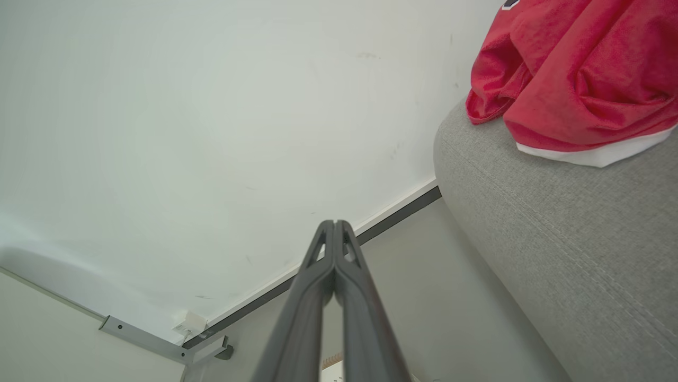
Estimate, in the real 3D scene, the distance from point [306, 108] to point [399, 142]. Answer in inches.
The distance of point [306, 108] from point [399, 142] is about 9.2 inches.
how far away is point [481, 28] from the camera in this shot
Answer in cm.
The camera sees point [481, 28] at a depth of 50.1 centimeters.
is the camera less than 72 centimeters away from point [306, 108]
yes
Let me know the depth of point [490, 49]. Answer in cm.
The camera sees point [490, 49] at a depth of 24.0 centimeters.
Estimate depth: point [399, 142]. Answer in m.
From where the picture was taken, point [399, 142] is about 0.618 meters away.
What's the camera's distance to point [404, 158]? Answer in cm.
The camera sees point [404, 158] at a depth of 64.2 centimeters.
